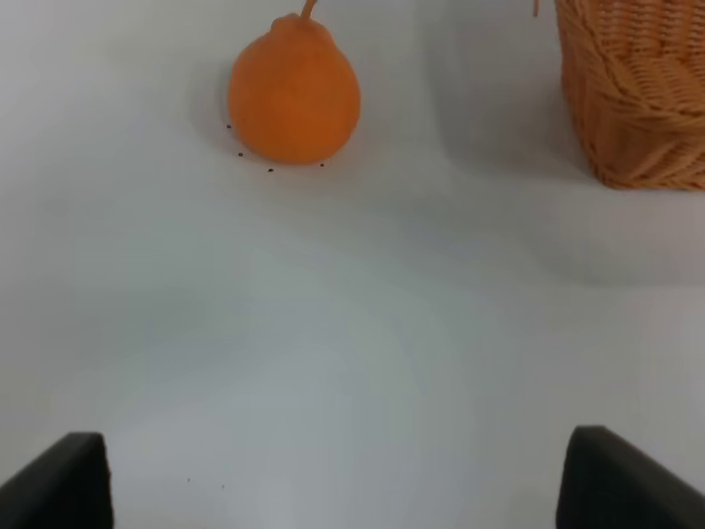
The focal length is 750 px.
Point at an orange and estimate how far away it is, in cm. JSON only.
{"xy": [293, 96], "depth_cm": 44.5}
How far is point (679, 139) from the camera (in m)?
0.410
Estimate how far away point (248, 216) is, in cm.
46.5
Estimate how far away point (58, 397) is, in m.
0.397
